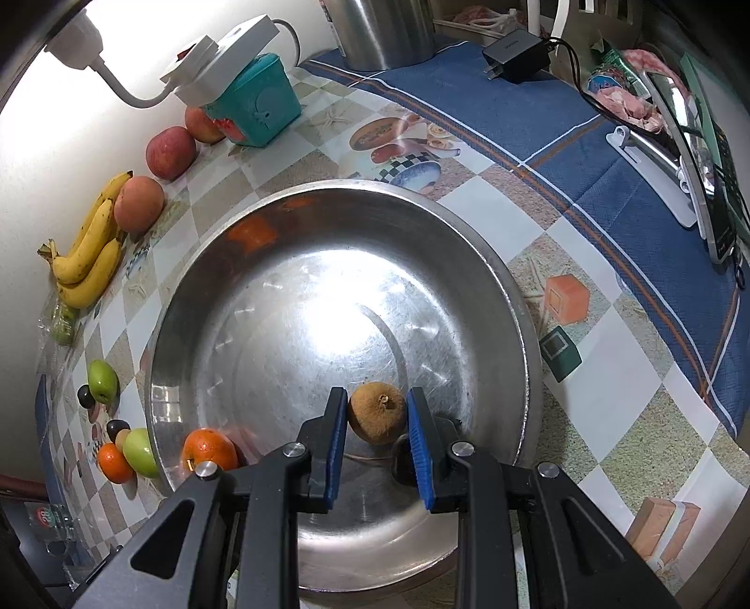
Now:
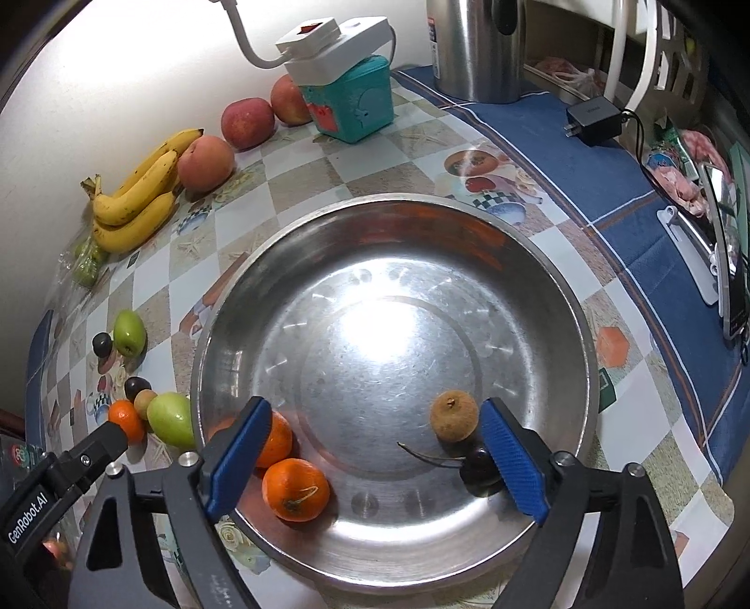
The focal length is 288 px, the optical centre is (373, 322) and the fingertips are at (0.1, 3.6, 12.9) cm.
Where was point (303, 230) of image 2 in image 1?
[210, 250]
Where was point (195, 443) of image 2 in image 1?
[162, 471]
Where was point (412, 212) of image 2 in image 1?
[308, 203]
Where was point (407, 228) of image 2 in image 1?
[309, 220]
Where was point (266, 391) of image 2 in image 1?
[211, 412]
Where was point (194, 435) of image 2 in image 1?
[157, 466]
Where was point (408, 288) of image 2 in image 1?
[320, 282]
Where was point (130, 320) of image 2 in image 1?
[100, 369]
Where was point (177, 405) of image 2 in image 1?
[143, 439]
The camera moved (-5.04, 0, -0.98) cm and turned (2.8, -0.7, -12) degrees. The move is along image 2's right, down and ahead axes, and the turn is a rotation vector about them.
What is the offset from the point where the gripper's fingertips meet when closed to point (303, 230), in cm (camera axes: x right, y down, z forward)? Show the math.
Same point in image 1: (210, 250)
Lens distortion: too large to triangulate
Depth: about 18.4 cm
Right of the camera: about -4.8 cm
Down from the camera: about -6.2 cm
Offset = (right, down, depth) - fingertips = (-4.8, -6.2, 18.4) - (0.1, 3.6, 12.9) = (-4.9, -9.8, 5.5) cm
Would the fingertips close on that exact spot? no
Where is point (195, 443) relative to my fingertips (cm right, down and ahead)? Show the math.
Same point in image 1: (162, 471)
Lens distortion: too large to triangulate
Depth: about 15.0 cm
Right of the camera: about -11.7 cm
Down from the camera: about 7.9 cm
Offset = (right, down, depth) - fingertips = (-11.7, 7.9, 15.0) - (0.1, 3.6, 12.9) = (-11.8, 4.3, 2.1) cm
Would the fingertips close on that exact spot? no
